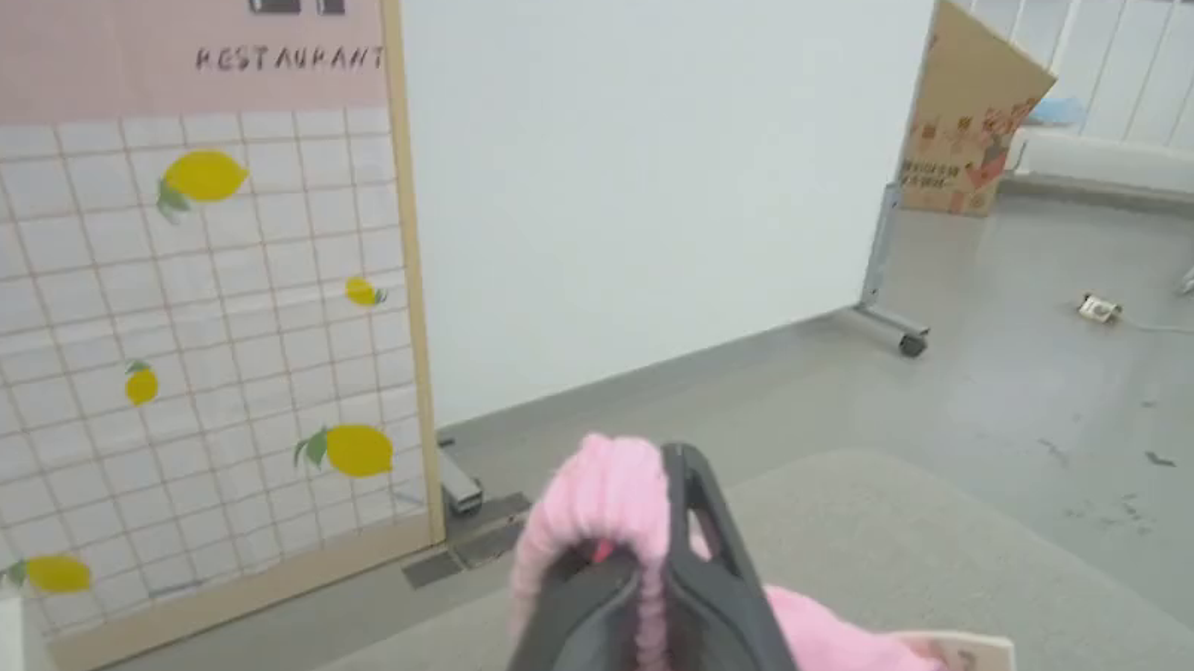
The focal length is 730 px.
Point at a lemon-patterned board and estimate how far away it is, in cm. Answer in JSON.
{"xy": [350, 445], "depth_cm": 92.1}
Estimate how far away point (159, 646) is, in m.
0.903
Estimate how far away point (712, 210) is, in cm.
138.0
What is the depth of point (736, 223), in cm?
143.6
